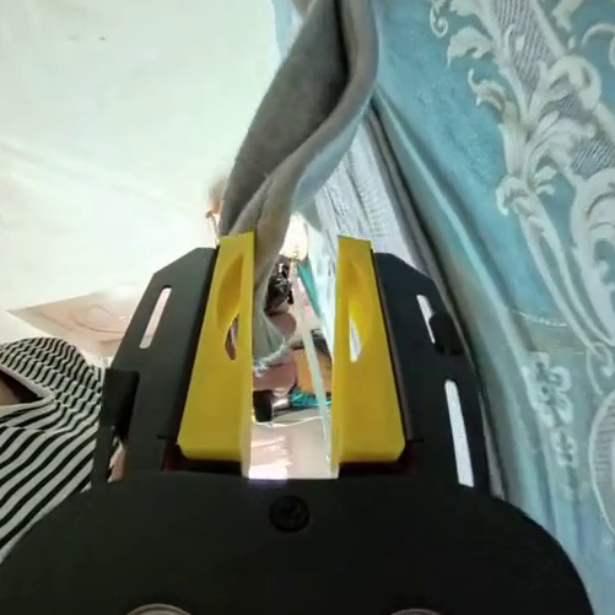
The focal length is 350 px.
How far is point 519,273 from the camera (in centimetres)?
13.8

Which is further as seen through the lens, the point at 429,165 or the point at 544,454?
the point at 429,165

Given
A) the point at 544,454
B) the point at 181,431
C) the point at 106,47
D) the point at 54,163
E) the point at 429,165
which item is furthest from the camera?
the point at 54,163

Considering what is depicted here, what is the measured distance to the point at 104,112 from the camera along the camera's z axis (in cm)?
66.3

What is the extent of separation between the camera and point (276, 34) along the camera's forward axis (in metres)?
0.56

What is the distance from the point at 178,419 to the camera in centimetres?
6.8

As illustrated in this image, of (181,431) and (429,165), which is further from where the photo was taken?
(429,165)

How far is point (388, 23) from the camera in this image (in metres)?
0.17

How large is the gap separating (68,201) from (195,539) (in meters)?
1.21

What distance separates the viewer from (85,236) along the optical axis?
110.1 centimetres

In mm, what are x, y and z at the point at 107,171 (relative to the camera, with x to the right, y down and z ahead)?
(-586, -380, 845)

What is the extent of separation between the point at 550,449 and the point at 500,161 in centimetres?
13.1

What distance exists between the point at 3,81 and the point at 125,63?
0.33m

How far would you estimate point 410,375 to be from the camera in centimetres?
7.8

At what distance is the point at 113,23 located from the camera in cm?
46.7

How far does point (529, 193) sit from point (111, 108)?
89.3 centimetres

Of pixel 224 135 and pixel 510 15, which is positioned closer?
pixel 510 15

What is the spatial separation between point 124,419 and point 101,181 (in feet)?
3.51

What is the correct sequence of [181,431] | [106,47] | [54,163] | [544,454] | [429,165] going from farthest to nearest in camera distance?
[54,163] → [106,47] → [429,165] → [544,454] → [181,431]

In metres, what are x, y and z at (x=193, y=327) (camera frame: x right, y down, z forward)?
(-0.028, 0.005, 0.083)

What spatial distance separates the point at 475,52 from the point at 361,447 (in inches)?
6.03

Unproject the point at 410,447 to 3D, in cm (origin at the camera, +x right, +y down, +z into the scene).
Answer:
(2.1, 2.9, 6.7)

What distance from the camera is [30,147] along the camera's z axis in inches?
27.24
